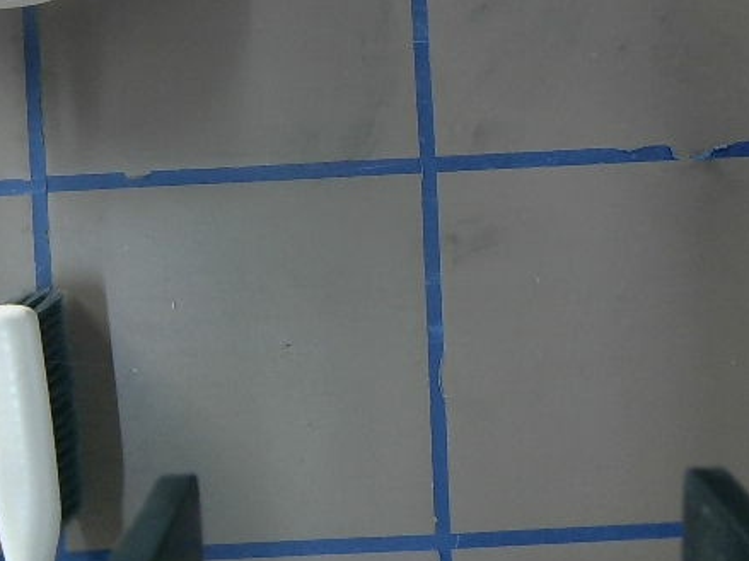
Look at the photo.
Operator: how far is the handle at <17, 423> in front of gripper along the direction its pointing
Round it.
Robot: about 28 centimetres
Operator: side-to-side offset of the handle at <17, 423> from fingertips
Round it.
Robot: 22 centimetres to the left
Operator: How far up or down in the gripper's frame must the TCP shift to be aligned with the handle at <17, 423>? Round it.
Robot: 9 centimetres down
